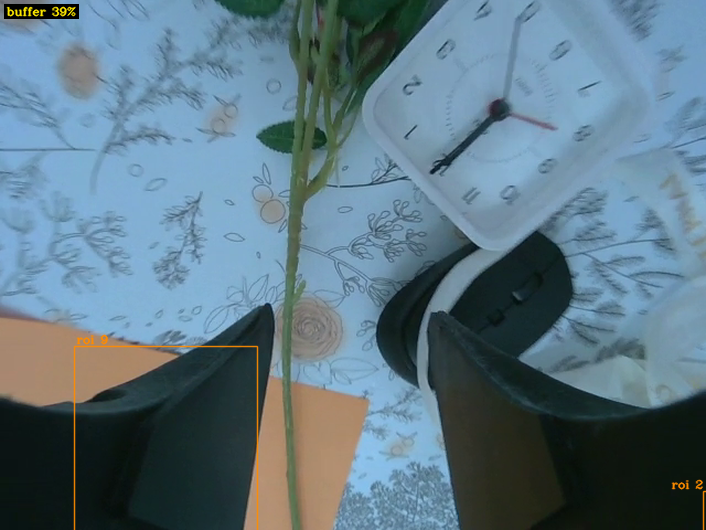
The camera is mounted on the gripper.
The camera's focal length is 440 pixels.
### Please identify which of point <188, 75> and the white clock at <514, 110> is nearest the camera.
the white clock at <514, 110>

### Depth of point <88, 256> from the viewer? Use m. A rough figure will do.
0.23 m

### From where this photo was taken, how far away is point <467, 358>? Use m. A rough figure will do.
0.10 m

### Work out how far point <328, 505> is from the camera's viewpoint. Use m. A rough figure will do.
0.27 m

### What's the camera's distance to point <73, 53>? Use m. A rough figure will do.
0.19 m

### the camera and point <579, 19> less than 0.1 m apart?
no

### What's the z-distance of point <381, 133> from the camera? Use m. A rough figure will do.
0.16 m

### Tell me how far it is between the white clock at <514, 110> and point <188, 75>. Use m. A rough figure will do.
0.14 m

